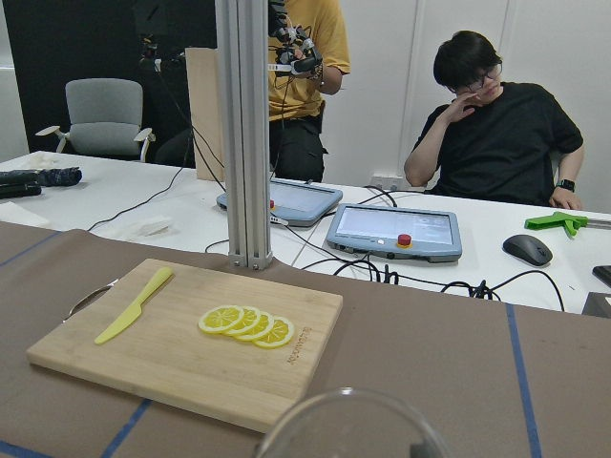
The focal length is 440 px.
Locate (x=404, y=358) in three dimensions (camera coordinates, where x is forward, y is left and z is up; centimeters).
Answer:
(54.3, -12.0, -16.1)

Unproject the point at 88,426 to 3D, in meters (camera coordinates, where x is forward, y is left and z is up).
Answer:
(0.447, 0.222, -0.203)

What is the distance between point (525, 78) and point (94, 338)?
2319 mm

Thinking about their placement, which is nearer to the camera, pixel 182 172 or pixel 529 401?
pixel 529 401

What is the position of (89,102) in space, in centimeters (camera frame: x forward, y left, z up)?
(251.8, 124.1, 71.4)

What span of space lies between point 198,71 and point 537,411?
117.3cm

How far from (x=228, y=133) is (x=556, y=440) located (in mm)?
536

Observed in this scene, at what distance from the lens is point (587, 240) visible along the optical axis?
3.446 ft

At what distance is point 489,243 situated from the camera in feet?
3.40

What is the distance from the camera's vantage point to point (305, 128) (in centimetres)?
166.1

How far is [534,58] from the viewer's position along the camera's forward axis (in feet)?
7.08

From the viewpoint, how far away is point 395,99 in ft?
7.86

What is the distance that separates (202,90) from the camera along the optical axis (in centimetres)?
129.3

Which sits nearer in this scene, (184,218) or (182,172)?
(184,218)

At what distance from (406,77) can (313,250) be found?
5.451 feet

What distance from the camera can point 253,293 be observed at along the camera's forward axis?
0.63m

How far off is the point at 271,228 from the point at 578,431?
775mm

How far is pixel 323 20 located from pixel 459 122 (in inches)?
24.61

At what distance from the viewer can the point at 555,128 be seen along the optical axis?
1619 mm

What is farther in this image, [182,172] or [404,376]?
[182,172]

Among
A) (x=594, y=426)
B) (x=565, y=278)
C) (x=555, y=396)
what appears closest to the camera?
(x=594, y=426)

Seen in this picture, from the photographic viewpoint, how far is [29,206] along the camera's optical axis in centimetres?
120.1

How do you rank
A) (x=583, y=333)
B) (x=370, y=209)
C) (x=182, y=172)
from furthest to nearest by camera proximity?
(x=182, y=172)
(x=370, y=209)
(x=583, y=333)
